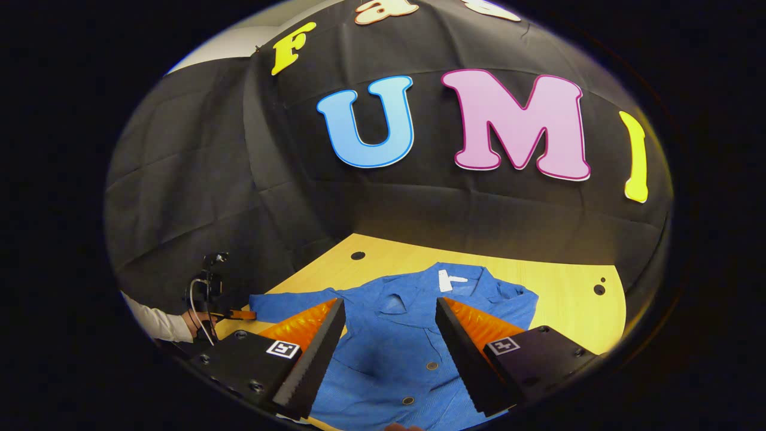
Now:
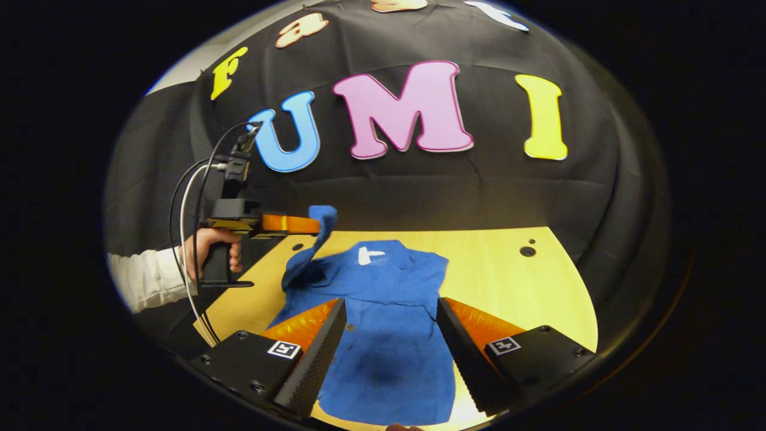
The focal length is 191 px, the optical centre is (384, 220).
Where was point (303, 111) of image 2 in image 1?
[398, 98]
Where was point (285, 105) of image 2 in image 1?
[372, 88]
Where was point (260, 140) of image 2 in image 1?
[333, 126]
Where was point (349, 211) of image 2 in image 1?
[429, 225]
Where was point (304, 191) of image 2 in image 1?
[378, 193]
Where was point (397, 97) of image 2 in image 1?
[522, 105]
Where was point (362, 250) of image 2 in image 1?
[442, 274]
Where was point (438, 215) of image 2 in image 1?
[529, 244]
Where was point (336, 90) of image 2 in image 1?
[446, 80]
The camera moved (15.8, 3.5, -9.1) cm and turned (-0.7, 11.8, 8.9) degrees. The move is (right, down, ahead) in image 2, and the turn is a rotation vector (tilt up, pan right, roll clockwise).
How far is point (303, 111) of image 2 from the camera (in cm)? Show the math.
Match in image 1: (398, 98)
Lens distortion: too large to triangulate
Depth by eye ≈ 49.2 cm
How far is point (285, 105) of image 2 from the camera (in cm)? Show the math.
Match in image 1: (372, 88)
Lens distortion: too large to triangulate
Depth by eye ≈ 48.6 cm
